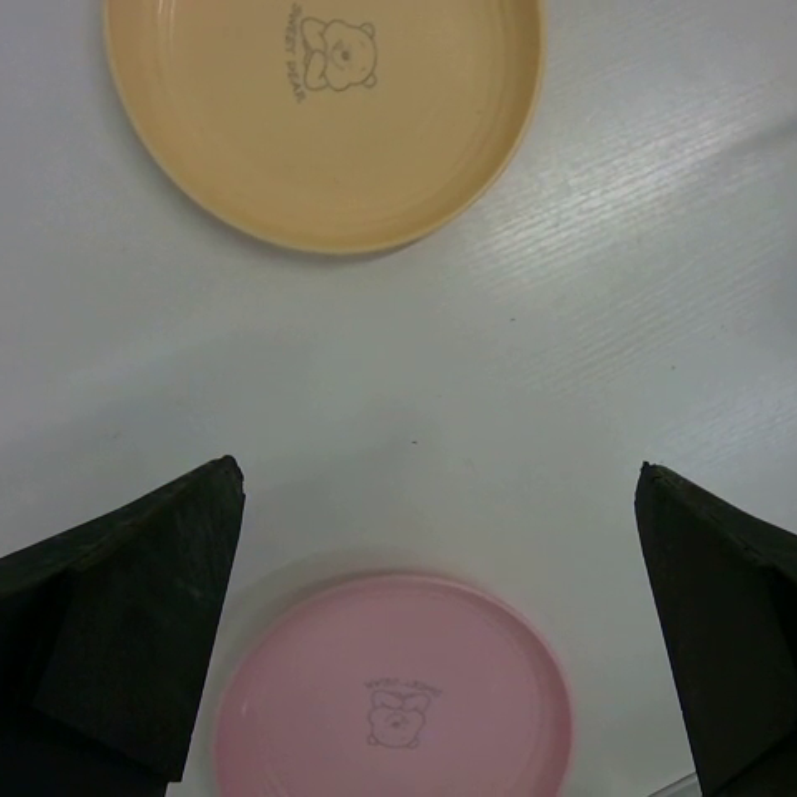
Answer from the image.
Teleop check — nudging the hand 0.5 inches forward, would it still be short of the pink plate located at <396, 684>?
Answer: Yes
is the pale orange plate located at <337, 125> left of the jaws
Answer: Yes
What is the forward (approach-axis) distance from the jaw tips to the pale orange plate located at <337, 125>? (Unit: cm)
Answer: 23.2 centimetres
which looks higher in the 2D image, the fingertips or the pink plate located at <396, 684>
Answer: The fingertips
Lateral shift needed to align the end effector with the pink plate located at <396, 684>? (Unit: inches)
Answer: 1.5 inches to the left
